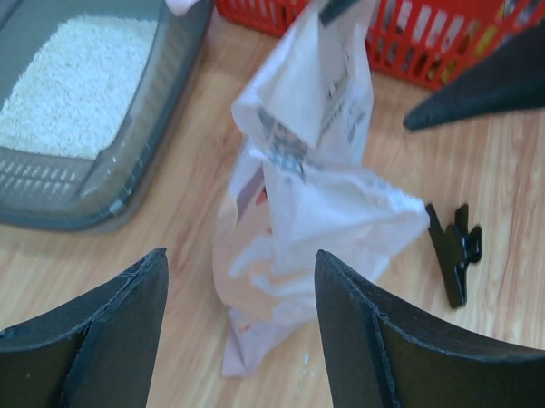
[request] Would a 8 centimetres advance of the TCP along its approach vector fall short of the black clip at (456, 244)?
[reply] yes
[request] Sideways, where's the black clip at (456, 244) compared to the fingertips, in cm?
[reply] Roughly 18.4 centimetres to the right.
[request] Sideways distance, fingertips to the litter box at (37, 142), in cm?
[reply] Best guess: 24.8 centimetres to the left.
